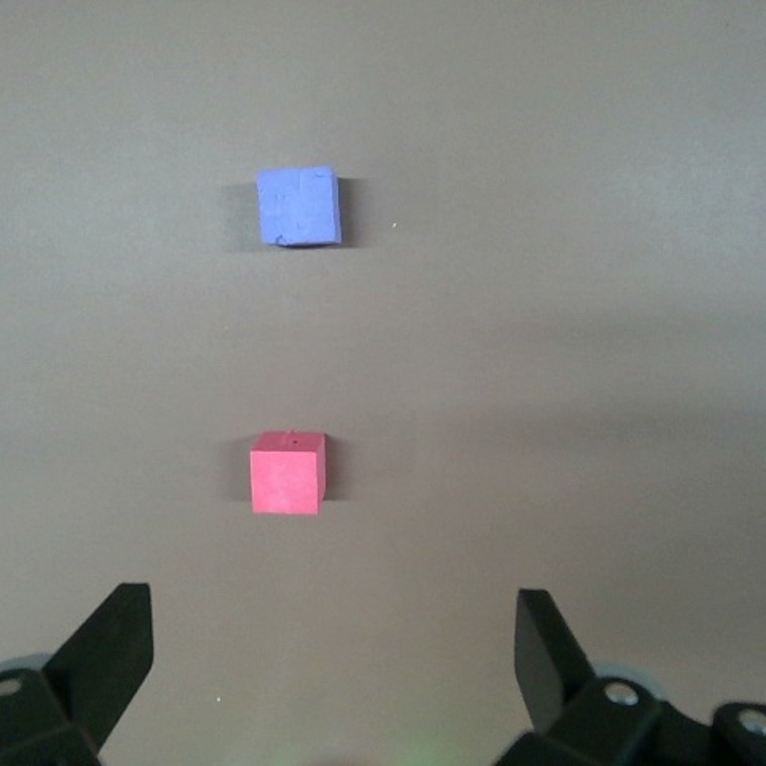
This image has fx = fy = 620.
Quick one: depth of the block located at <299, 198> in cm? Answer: approximately 50.2 centimeters
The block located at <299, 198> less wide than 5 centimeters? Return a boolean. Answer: false
